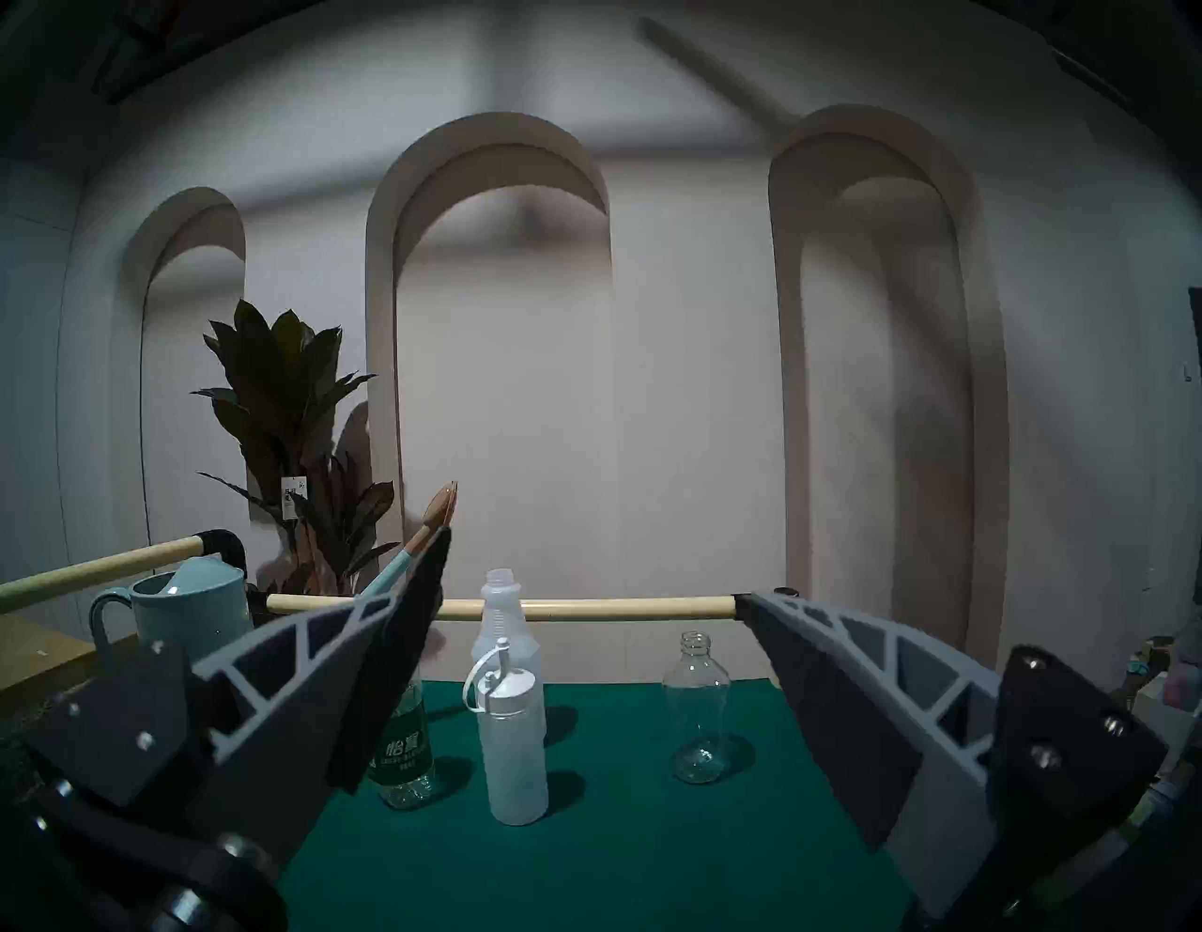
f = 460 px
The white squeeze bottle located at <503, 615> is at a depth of 451 millimetres.
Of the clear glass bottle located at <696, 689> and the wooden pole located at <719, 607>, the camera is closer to the clear glass bottle.
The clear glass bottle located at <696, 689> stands 124 millimetres high.
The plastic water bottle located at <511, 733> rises 129 millimetres from the table.
